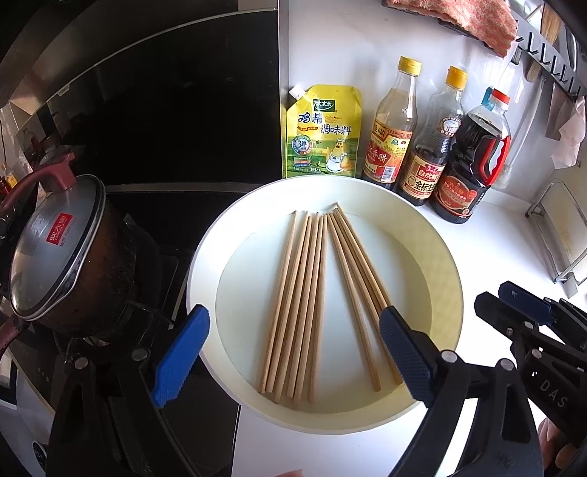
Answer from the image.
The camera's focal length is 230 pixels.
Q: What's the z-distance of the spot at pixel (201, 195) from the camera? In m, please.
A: 0.39 meters
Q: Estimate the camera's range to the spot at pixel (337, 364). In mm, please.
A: 209 millimeters
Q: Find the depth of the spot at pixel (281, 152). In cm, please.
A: 34 centimeters
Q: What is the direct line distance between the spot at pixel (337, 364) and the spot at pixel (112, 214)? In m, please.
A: 0.29 meters
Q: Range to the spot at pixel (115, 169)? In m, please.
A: 0.38 meters
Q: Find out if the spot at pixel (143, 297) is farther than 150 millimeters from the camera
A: yes
